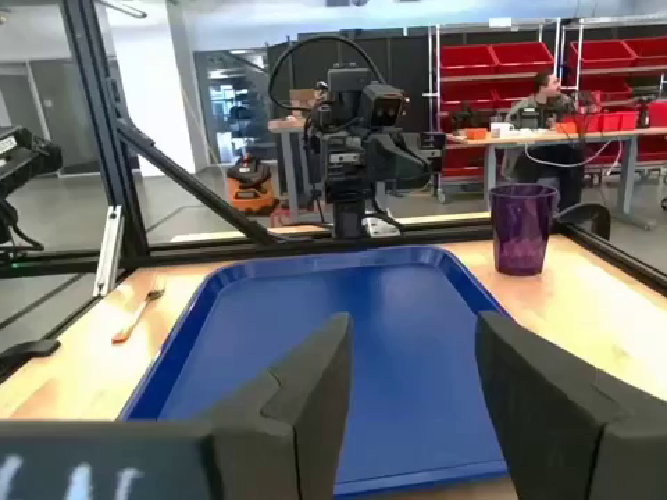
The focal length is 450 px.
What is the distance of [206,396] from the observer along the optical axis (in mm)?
406

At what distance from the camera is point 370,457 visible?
31.5cm

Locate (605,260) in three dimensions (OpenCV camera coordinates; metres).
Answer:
(0.388, 0.015, 0.611)

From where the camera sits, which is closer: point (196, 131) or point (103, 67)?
point (103, 67)

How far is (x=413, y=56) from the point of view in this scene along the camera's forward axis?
3.720 m

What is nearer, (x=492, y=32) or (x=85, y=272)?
(x=85, y=272)

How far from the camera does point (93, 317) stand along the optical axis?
23.00 inches

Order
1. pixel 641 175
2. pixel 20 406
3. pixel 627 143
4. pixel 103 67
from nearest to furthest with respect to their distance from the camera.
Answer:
pixel 20 406 → pixel 103 67 → pixel 627 143 → pixel 641 175

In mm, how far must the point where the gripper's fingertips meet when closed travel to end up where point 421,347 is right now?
354

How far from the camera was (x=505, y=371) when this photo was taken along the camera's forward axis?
0.277 ft

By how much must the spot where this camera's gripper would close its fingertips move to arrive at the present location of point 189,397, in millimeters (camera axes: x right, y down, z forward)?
(-145, 112, 299)

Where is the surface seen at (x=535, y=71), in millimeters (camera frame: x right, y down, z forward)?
(1665, -1468, 3571)

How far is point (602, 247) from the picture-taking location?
2.062 ft

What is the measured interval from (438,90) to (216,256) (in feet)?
11.160

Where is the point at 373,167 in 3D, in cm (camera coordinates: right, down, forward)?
(5.1, -10.4, 56.5)

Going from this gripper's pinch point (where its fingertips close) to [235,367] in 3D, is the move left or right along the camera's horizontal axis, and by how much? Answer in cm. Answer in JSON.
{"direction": "left", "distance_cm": 11.3}

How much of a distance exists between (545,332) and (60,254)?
2.448 ft

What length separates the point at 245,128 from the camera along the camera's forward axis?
15.525 feet

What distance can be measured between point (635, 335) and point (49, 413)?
55.0 centimetres

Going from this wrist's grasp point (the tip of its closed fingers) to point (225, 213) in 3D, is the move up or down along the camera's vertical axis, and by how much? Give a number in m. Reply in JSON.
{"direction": "up", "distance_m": 0.078}

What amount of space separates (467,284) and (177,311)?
1.199 ft

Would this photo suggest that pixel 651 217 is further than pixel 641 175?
No

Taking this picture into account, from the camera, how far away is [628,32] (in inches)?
158.33

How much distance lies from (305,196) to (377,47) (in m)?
1.430

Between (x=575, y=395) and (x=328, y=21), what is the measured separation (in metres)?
4.798

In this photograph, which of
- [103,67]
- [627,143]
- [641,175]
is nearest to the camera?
[103,67]

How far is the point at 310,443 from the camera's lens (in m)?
0.065
